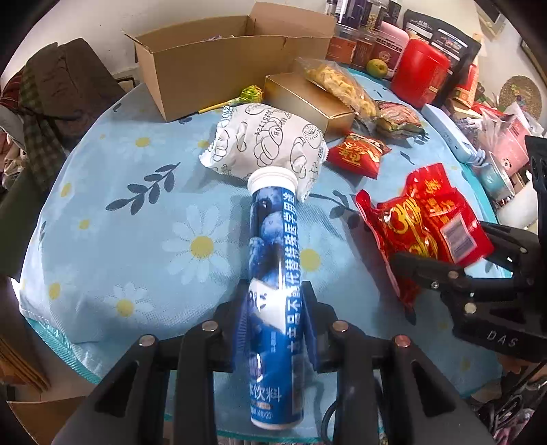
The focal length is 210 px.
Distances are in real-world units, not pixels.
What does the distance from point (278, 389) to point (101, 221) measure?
164 mm

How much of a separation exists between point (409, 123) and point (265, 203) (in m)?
0.213

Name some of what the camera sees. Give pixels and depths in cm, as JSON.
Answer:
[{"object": "blue tablet tube", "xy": [274, 274], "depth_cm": 10.2}]

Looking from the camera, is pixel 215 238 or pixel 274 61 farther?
pixel 274 61

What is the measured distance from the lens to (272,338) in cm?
8.6

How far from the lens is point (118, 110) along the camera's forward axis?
0.605ft

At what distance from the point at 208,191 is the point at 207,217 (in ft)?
0.074

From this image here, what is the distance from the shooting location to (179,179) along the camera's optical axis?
154 mm

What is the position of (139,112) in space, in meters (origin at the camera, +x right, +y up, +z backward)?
(-0.164, 0.147, -0.188)

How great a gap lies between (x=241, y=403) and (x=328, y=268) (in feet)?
0.339

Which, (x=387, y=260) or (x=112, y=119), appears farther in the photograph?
(x=112, y=119)

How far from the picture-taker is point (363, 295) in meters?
0.130

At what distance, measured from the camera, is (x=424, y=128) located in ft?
0.861

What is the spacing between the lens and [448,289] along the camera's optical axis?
89 millimetres

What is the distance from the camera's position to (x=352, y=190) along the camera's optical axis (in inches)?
6.71

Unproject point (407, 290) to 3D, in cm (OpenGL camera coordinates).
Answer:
(9.7, -4.2, -12.4)

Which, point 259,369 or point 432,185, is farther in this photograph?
point 432,185

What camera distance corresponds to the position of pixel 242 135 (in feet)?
0.432
